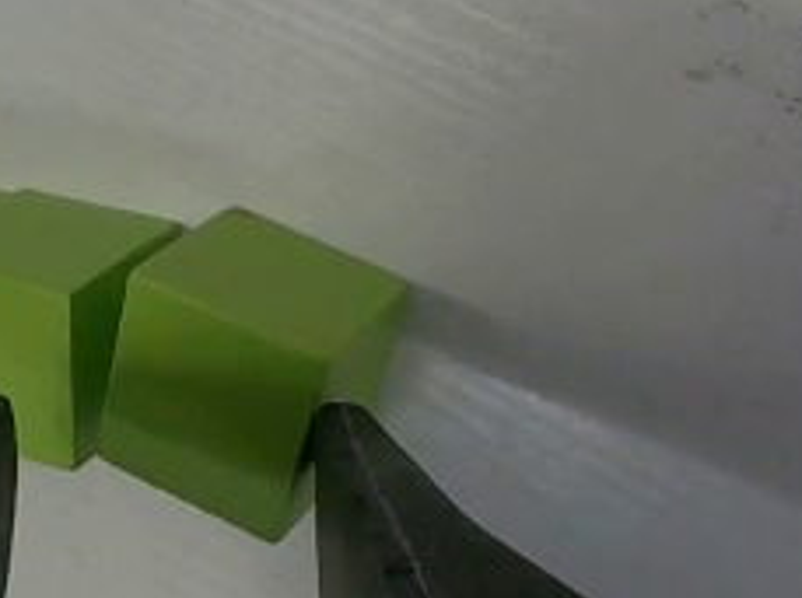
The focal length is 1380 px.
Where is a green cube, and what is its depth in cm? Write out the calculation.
Pixel: (246, 326)
Endpoints: (175, 494), (303, 237)
Size in the image = √((303 − 175)² + (494 − 237)²) = 287 px
Actual size ≈ 3.3 cm
Distance from the camera = focal length × actual size ÷ size in the image = 1380 × 3.3 ÷ 287 = 15.9 cm
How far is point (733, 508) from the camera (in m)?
0.150
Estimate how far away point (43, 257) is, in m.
0.162
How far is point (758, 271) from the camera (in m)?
0.140
